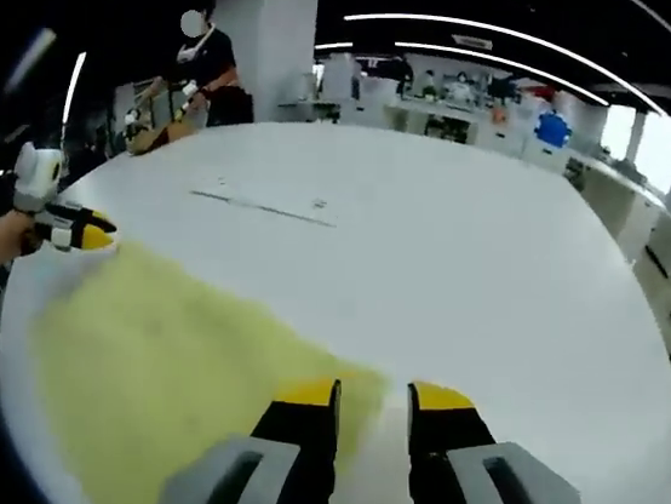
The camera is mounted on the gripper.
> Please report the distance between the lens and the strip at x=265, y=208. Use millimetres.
Approx. 323 millimetres.
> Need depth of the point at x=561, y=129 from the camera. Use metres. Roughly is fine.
Approx. 1.29 metres.
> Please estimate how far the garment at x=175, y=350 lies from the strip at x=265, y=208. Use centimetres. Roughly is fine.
Approx. 21 centimetres.
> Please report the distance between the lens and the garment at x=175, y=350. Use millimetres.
Approx. 151 millimetres.
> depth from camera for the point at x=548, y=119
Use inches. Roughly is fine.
Approx. 53 inches.
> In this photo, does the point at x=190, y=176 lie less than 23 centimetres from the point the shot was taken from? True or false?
False.
